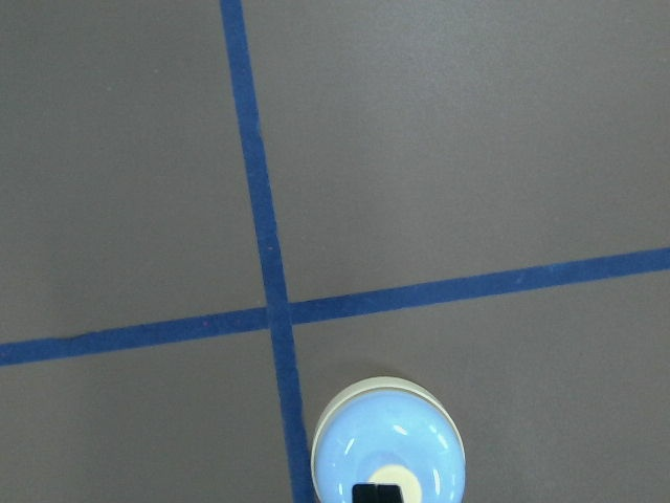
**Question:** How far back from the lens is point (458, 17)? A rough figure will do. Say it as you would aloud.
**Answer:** two hundred twenty-two millimetres

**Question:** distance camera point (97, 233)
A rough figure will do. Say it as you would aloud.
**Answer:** two hundred nineteen millimetres

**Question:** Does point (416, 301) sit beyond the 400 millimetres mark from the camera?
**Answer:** no

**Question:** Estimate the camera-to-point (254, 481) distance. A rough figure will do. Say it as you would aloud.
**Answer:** two hundred fourteen millimetres

